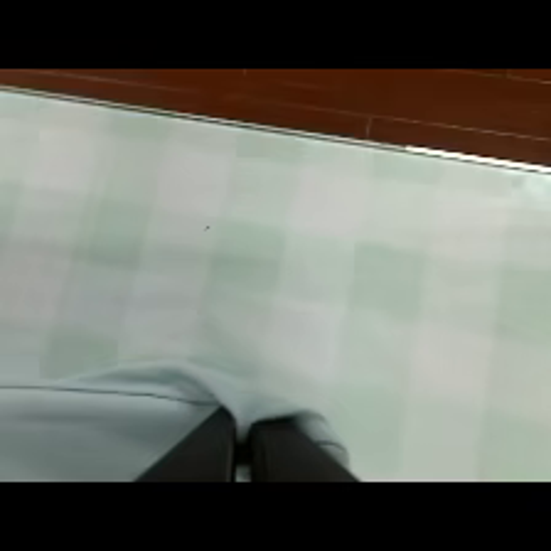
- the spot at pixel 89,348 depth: 12.2 in
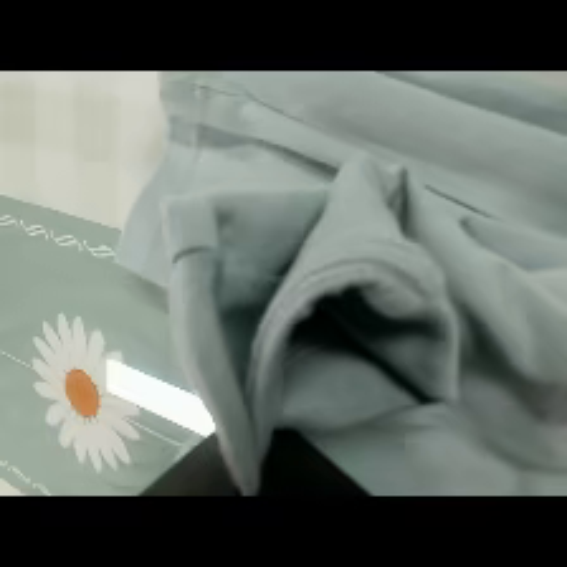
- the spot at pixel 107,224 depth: 15.3 in
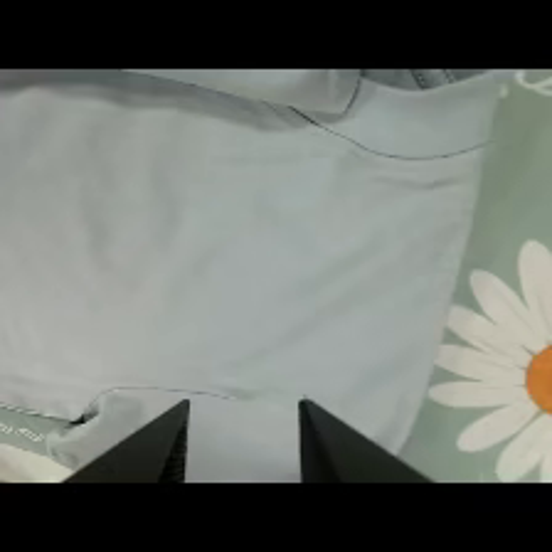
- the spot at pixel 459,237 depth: 9.0 in
